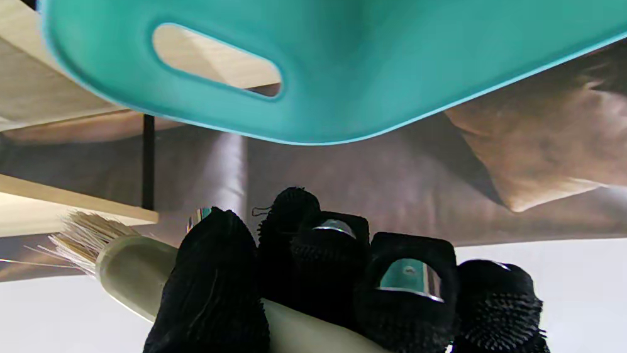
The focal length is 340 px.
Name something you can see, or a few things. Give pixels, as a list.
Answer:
- pale handle [321, 350]

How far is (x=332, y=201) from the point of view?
0.371 metres

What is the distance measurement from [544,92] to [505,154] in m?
0.075

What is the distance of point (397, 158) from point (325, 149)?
0.079 m

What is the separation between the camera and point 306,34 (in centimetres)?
21.0

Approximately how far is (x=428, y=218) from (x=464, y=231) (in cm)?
3.5

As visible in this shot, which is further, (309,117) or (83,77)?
(309,117)

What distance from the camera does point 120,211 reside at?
1.097ft

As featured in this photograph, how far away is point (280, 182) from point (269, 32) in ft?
0.684

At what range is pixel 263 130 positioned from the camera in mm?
199

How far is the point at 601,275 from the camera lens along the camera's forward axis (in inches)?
11.51

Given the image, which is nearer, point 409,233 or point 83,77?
point 83,77

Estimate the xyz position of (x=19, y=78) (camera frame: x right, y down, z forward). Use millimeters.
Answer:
(-321, -107, 378)

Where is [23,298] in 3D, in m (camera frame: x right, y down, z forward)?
(-0.369, 0.155, 0.422)

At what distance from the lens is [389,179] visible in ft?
1.188

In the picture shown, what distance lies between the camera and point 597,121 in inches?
12.89

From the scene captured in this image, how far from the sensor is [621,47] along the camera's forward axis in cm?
34.5

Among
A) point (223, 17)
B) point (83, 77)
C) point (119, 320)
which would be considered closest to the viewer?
point (83, 77)
